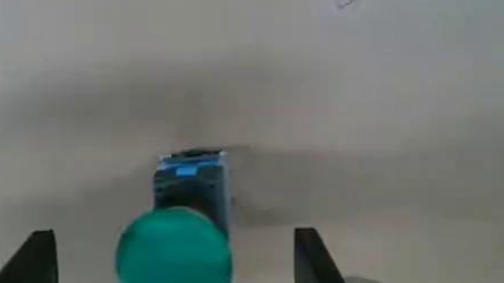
Operator: For a student exercise: find the displacement, in the gripper frame, from the fingertips to the green button at 173,259.
Robot: 0.001 metres to the left, then 0.000 metres down, then 0.017 metres back
